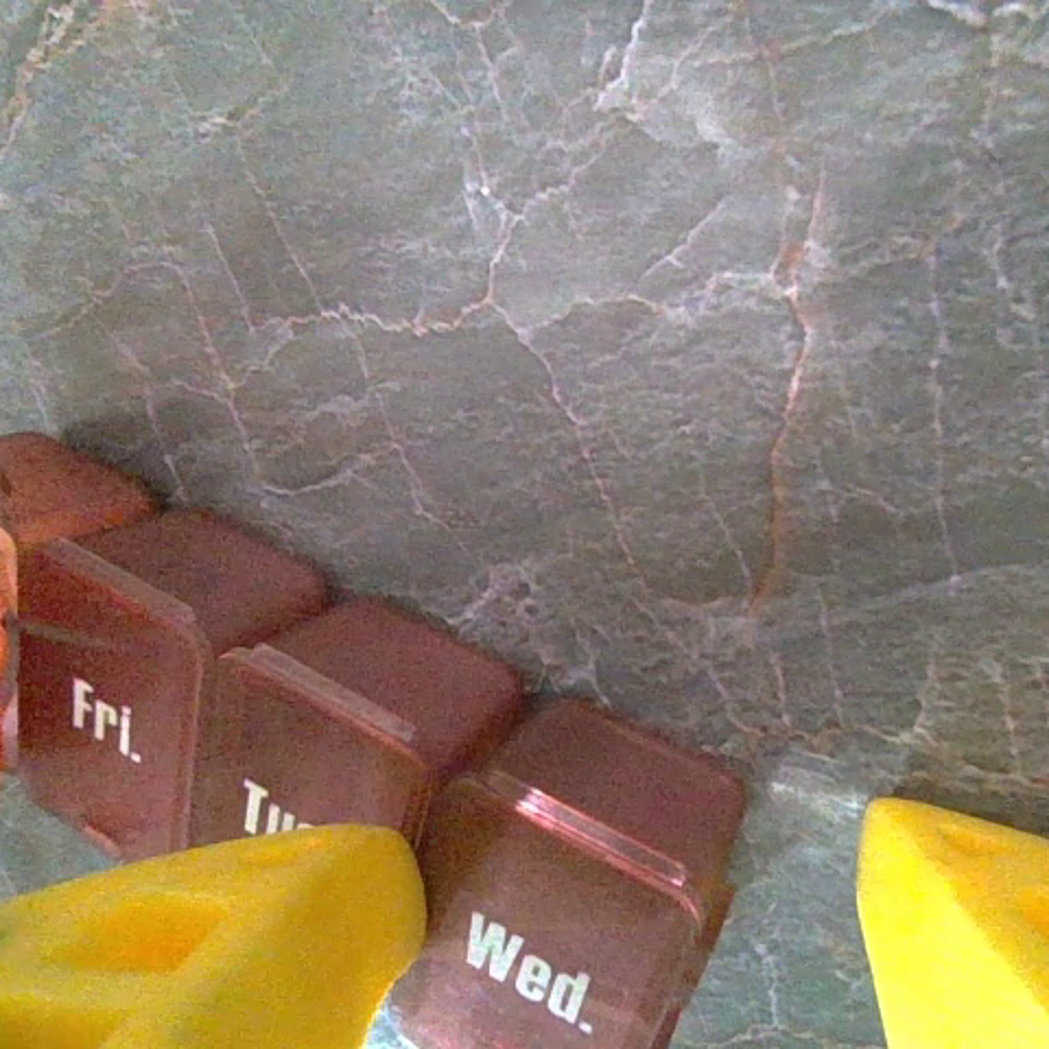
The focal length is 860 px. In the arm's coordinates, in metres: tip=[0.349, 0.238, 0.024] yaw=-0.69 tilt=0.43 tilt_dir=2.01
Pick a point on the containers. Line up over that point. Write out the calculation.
Containers: pixel (348, 724)
Where the gripper would land: (624, 838)
Error right in the image ~ -0.024 m
Error up in the image ~ 0.017 m
Image right, in the arm's axes = (cos(yaw), sin(yaw)) = (cos(-0.69), sin(-0.69)) = (0.771, -0.637)
Image up, in the arm's axes = (-sin(yaw), cos(yaw)) = (0.637, 0.771)
Move = error right * image right + error up * image up = -0.024 * (0.771, -0.637) + 0.017 * (0.637, 0.771) = (-0.008, 0.028) m
Goal = tip + move = (0.349, 0.238) + (-0.008, 0.028) = (0.341, 0.266) m
Distance to move = sqrt((-0.008)**2 + 0.028**2) = 0.029 m
Already lined up (within 0.02 m)? 0.029 >= 0.02, so no
